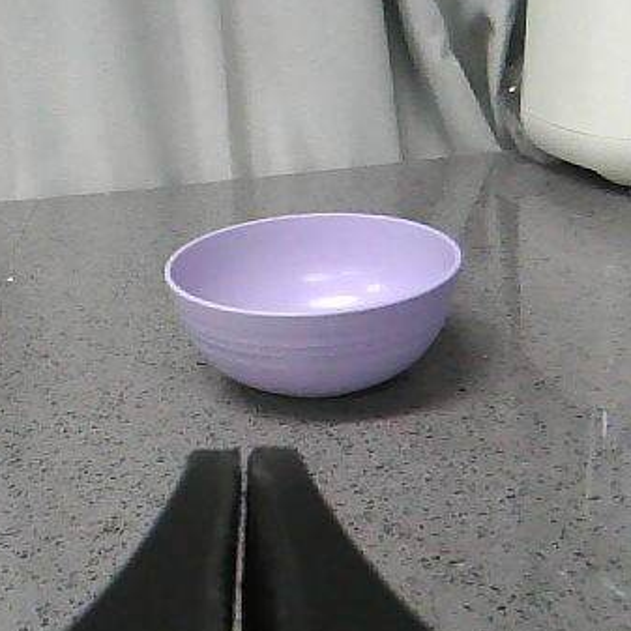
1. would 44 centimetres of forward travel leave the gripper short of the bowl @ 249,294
no
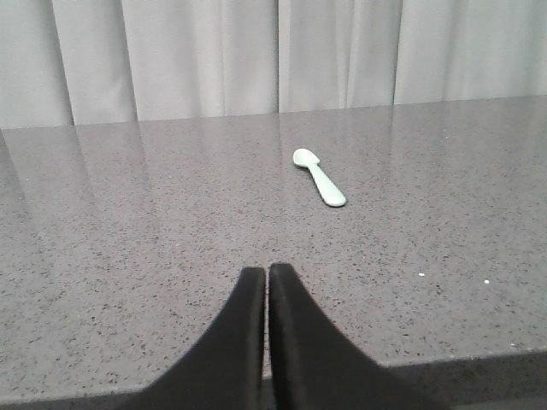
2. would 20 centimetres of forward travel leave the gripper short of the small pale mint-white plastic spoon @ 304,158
yes
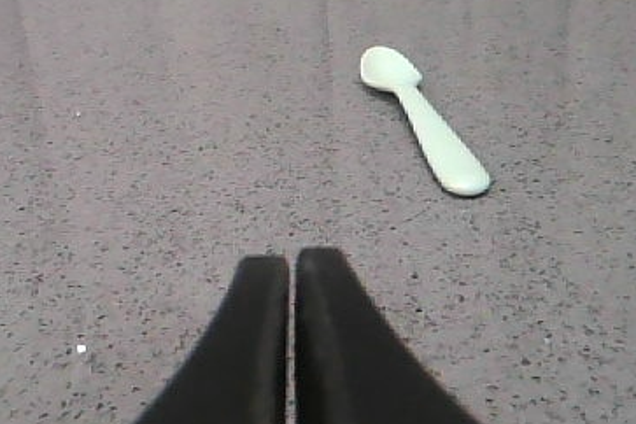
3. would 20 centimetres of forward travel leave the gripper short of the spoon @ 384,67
yes
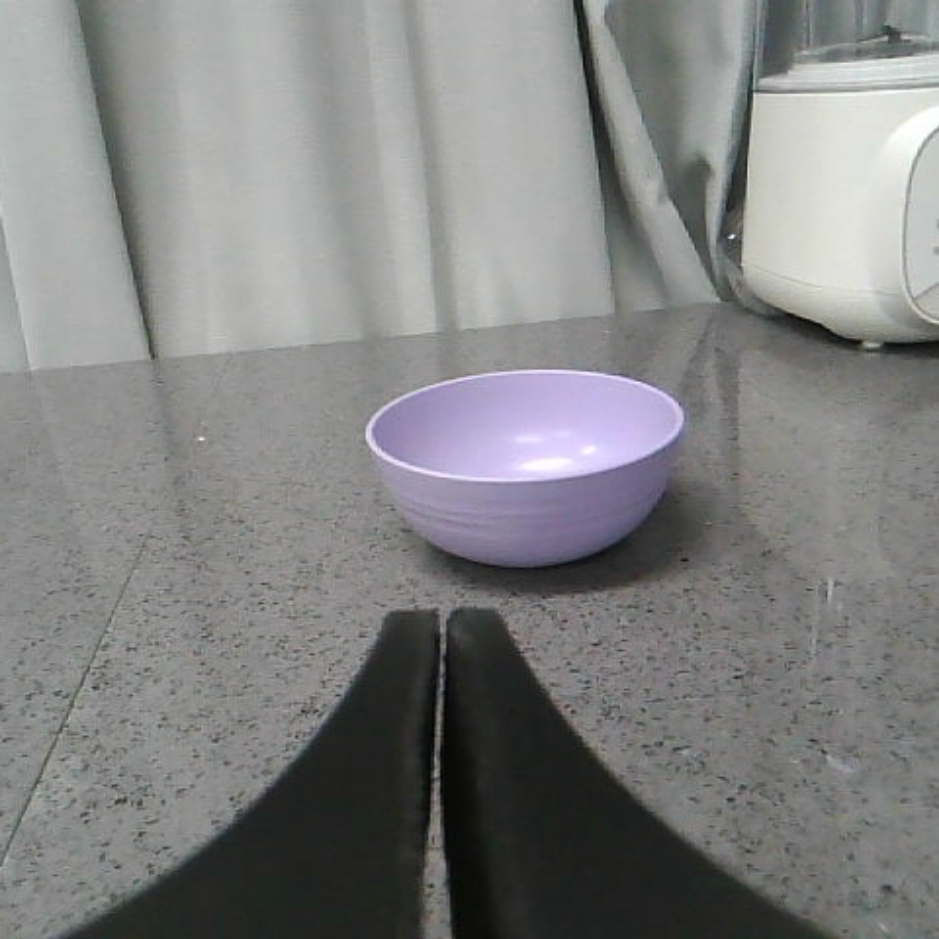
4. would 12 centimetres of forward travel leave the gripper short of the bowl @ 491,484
yes
